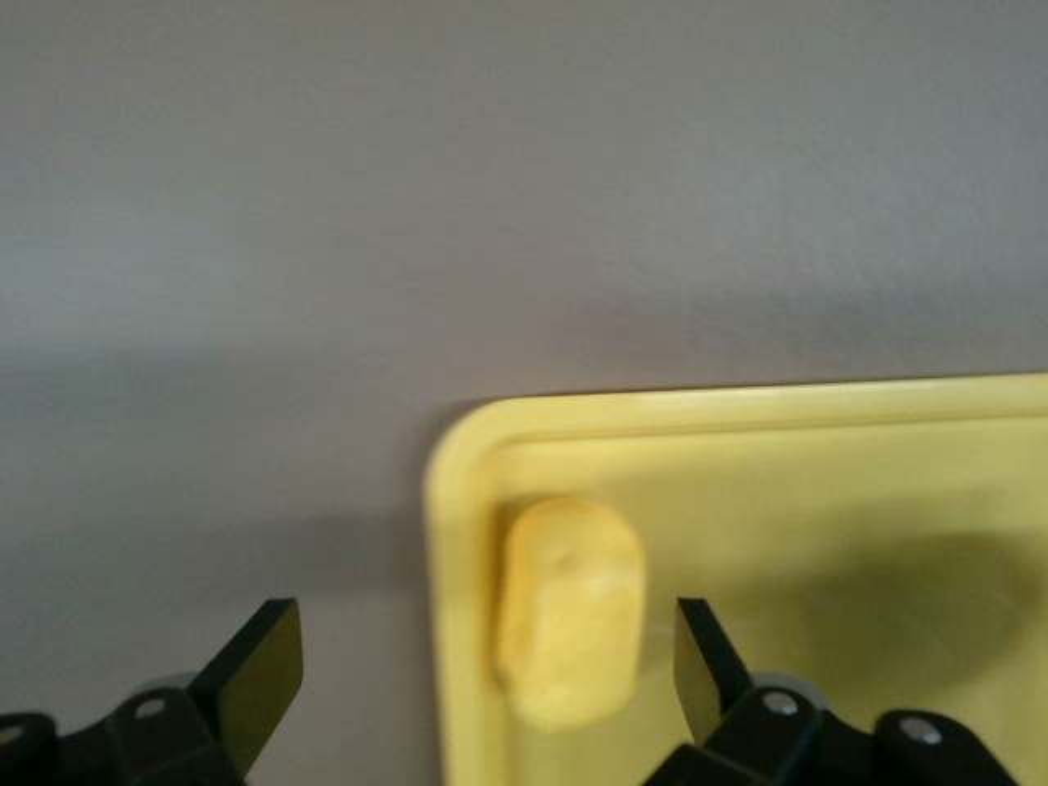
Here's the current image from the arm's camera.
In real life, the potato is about 4 inches long.
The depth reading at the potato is 10 inches.
